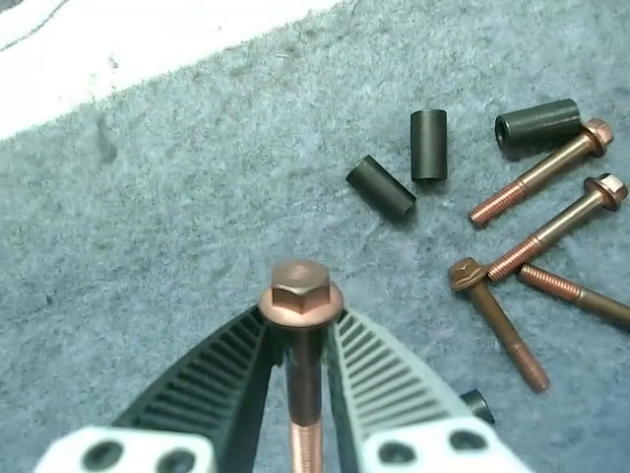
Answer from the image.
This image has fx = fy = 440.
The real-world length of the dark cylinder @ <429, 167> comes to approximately 3.4 centimetres.
